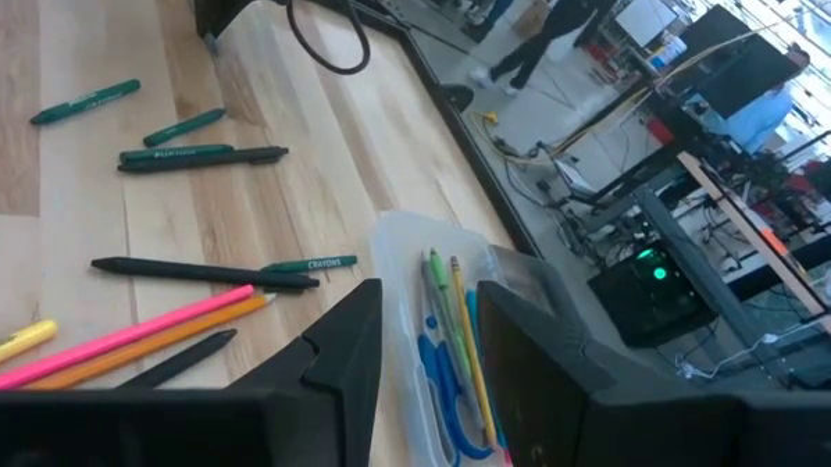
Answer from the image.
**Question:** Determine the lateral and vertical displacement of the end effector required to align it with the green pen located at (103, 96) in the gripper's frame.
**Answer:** 21.1 cm to the left, 2.7 cm up

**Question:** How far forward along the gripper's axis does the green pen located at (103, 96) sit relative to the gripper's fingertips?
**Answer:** 23.0 cm

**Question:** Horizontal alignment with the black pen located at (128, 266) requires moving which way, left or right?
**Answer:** Left

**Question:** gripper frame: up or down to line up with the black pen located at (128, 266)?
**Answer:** Down

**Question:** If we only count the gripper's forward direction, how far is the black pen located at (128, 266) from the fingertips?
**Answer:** 13.3 cm

